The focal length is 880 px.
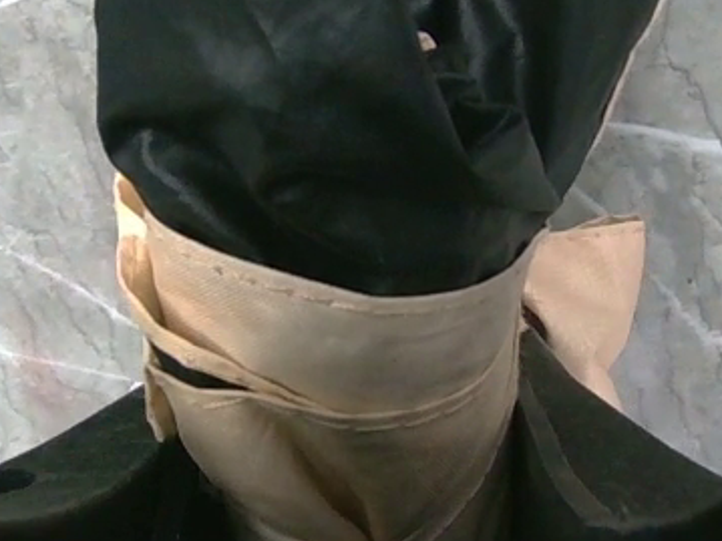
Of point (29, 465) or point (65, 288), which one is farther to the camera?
point (65, 288)

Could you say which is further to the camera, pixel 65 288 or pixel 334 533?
pixel 65 288

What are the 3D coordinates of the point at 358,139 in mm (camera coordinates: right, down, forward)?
(0, -12, 82)

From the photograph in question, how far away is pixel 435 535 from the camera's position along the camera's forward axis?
10.1cm

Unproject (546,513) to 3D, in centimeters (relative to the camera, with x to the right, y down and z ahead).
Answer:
(1.5, 2.0, 7.1)

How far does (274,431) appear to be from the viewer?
93mm

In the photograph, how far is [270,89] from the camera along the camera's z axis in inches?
3.22

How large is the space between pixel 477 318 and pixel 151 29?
44mm

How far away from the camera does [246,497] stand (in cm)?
9.6

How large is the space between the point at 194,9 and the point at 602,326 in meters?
0.098

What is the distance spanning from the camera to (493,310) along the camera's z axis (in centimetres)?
9.3

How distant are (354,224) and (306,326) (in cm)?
1.1

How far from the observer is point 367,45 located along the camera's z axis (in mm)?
80

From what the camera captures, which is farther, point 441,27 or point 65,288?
point 65,288

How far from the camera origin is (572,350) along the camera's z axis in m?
0.151

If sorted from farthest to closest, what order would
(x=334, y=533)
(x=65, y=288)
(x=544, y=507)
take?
1. (x=65, y=288)
2. (x=334, y=533)
3. (x=544, y=507)

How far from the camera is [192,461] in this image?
8.9cm

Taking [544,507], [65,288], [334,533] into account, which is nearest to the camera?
[544,507]

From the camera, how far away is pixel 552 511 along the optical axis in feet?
0.223

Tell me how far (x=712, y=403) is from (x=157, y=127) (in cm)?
13.2

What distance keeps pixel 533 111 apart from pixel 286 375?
41 millimetres

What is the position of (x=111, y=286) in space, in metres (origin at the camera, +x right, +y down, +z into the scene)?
(-0.052, 0.003, 0.187)

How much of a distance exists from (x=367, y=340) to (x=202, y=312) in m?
0.017
